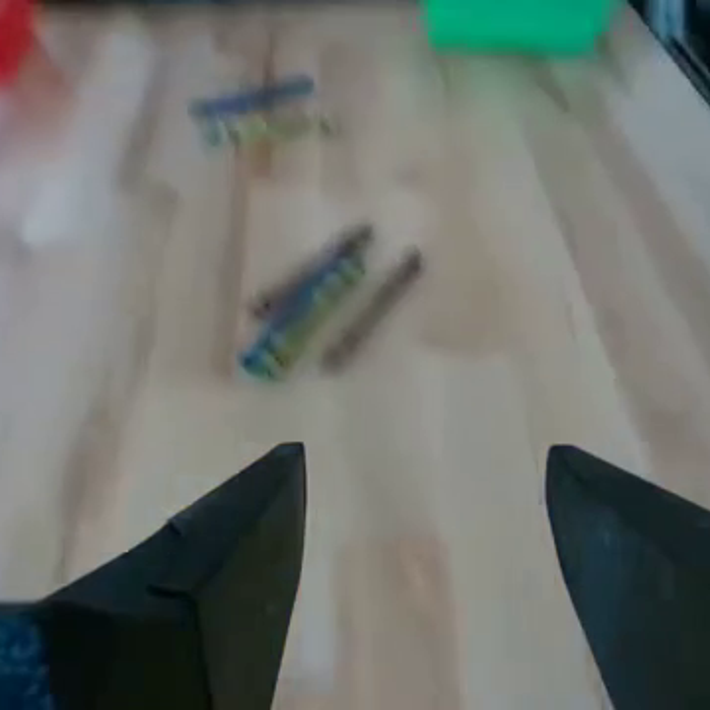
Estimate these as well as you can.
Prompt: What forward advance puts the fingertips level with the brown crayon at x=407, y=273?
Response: Approximately 23.8 centimeters

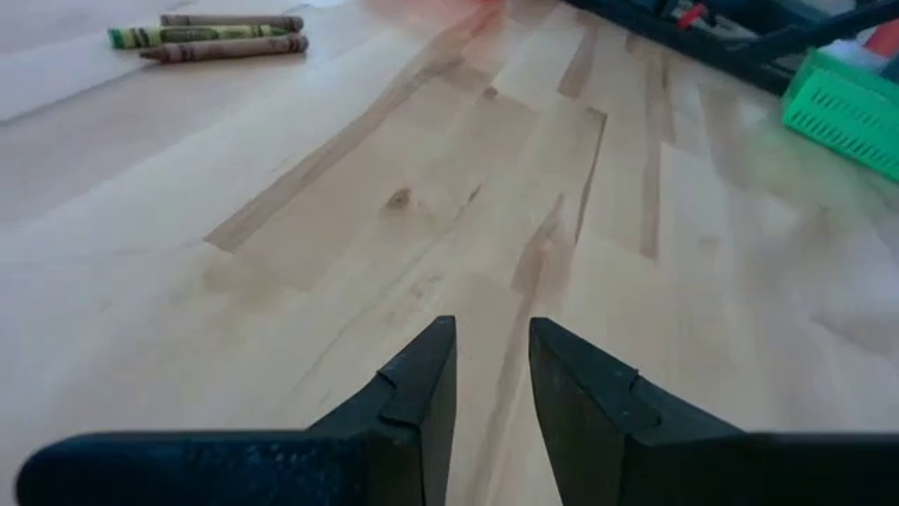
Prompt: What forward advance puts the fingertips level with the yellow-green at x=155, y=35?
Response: Approximately 15.6 centimeters

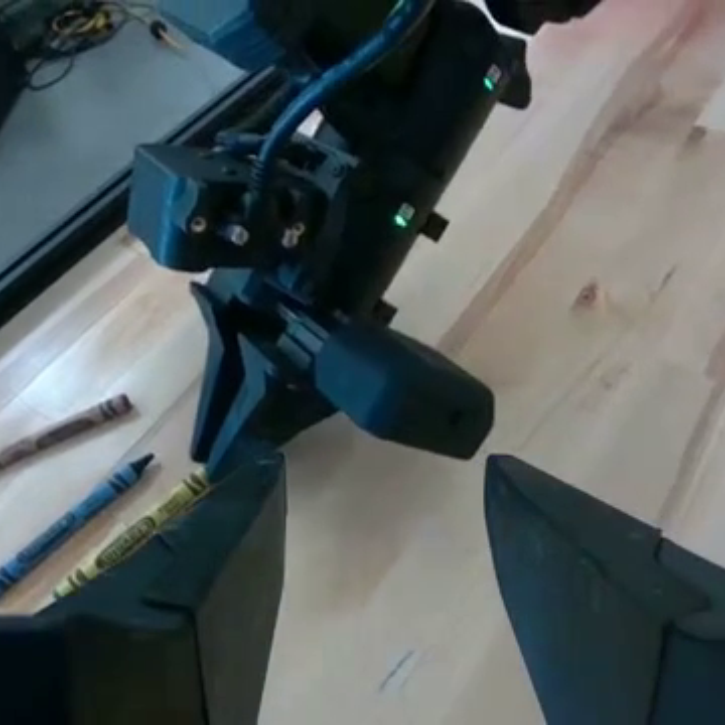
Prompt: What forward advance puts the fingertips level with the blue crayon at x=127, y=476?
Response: Approximately 16.6 centimeters

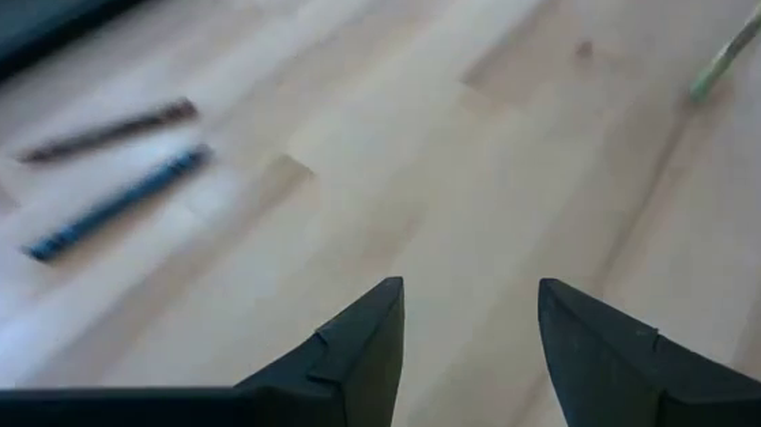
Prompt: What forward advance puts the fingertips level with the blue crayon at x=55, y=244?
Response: Approximately 9.0 centimeters

